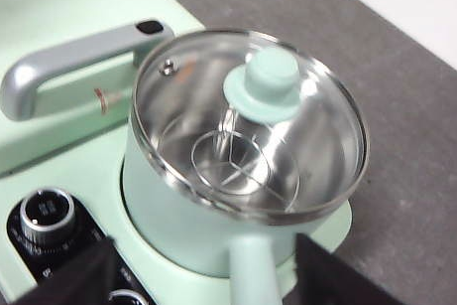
the chrome handle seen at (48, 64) position wrt fingertips: Left: 10 cm, up: 1 cm, forward: 19 cm
